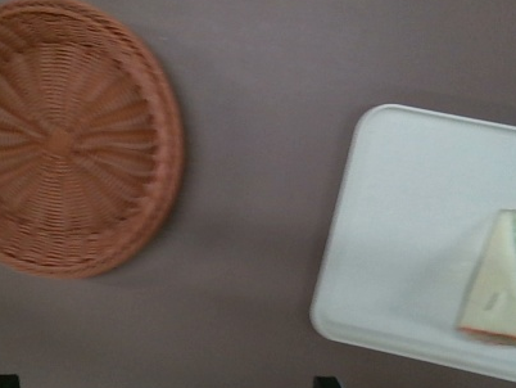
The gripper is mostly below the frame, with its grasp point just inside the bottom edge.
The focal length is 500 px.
Q: how far are the fingertips from the tray at 430,177?
447 millimetres.

